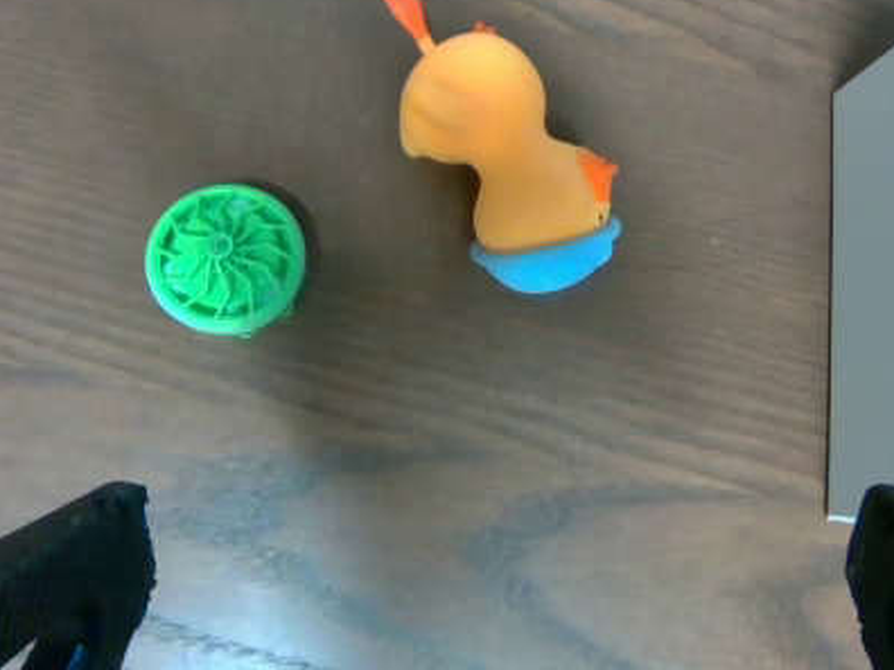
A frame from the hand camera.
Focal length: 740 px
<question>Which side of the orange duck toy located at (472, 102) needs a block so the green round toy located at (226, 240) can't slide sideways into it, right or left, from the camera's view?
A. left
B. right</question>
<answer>A. left</answer>
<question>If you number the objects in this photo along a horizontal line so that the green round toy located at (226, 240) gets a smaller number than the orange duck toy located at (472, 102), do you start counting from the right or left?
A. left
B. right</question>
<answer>A. left</answer>
